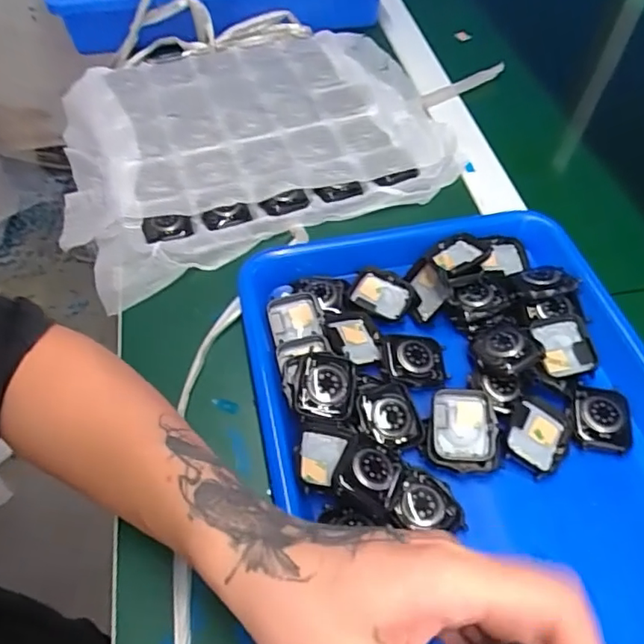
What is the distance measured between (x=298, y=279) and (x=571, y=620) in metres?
0.290

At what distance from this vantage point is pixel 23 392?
31.2cm

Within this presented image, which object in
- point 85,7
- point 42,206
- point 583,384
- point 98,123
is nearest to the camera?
point 583,384

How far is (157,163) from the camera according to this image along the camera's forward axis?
1.665ft

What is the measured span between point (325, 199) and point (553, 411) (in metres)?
0.247

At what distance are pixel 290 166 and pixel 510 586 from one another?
1.299 ft

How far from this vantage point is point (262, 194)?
477 millimetres

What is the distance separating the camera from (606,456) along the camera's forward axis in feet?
1.137

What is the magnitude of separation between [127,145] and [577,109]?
838 millimetres

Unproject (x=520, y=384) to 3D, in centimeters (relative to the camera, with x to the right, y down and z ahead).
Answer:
(12.7, 4.0, 36.4)

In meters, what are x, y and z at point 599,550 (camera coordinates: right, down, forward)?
(0.157, 0.129, 0.320)

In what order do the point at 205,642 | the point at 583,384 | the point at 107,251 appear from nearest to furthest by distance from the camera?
the point at 205,642
the point at 583,384
the point at 107,251

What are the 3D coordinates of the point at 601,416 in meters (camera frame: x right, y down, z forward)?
(0.174, 0.059, 0.354)

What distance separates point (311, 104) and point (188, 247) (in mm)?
224

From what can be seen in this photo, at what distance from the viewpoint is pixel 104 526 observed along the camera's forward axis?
1091 mm

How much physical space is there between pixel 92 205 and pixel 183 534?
35.1cm

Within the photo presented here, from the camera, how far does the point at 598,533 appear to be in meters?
0.325

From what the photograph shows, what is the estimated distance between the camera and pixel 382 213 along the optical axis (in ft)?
1.595

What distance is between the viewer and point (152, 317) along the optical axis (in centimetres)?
54.5

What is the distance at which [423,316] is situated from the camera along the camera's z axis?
1.357 feet

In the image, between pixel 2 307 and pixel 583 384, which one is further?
pixel 583 384

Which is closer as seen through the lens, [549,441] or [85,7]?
[549,441]

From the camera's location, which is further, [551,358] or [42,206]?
[42,206]
